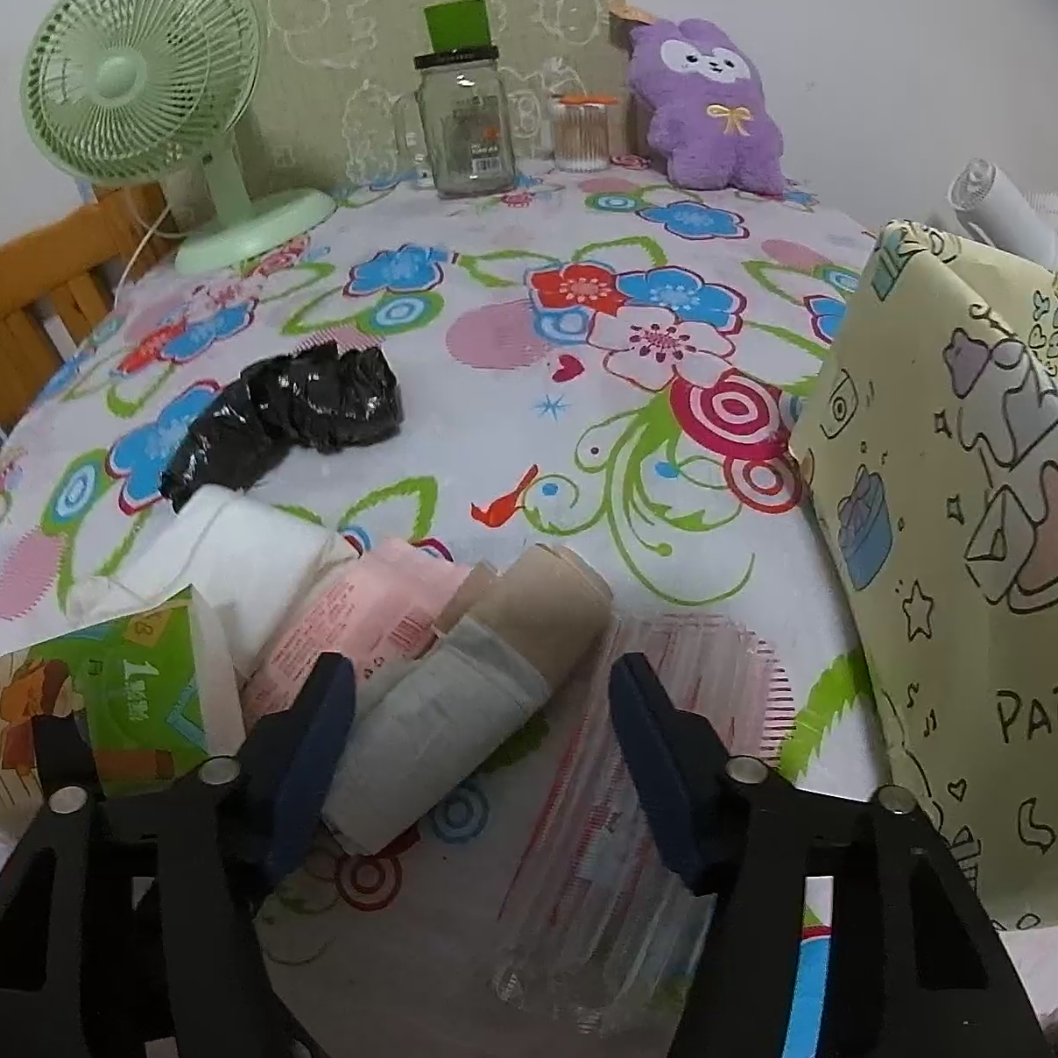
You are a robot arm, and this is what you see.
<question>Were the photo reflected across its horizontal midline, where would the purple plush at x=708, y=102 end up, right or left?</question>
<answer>right</answer>
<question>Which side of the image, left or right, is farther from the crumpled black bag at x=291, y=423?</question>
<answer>right</answer>
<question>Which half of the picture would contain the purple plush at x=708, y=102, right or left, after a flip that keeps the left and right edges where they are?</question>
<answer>right</answer>
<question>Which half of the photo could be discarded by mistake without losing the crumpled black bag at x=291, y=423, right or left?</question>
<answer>right</answer>
